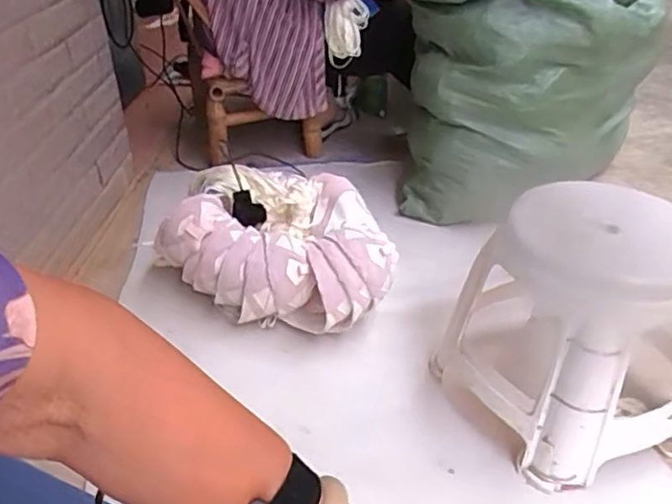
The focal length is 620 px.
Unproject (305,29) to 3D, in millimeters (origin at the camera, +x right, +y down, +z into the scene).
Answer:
(-69, -498, 1379)

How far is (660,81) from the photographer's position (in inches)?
82.71

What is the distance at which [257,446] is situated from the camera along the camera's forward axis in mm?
303

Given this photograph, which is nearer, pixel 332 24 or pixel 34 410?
pixel 34 410

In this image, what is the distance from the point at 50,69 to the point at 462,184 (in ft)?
2.79

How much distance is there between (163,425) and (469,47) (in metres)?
1.10

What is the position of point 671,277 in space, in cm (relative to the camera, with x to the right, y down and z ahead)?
(38.6, 3.0, 75.8)

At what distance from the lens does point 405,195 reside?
1.42m

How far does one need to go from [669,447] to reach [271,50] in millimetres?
1067

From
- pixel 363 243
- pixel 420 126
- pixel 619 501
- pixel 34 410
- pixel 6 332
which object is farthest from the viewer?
pixel 420 126

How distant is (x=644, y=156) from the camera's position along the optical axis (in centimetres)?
167.8

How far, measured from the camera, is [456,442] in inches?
36.08

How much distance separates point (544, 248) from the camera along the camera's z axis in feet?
2.68

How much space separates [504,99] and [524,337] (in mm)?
448

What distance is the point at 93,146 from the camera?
124.4 cm

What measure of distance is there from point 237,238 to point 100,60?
1.716 ft

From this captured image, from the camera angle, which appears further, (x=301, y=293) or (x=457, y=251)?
(x=457, y=251)

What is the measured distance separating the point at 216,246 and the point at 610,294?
23.61 inches

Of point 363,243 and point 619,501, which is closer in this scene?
point 619,501

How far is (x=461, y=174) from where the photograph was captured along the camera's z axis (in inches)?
52.98

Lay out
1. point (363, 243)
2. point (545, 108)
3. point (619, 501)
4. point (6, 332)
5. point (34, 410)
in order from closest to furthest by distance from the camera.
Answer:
point (6, 332), point (34, 410), point (619, 501), point (363, 243), point (545, 108)

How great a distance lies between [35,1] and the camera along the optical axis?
3.291 feet

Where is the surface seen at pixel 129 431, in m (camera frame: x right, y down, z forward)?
(-0.092, 0.080, 0.271)
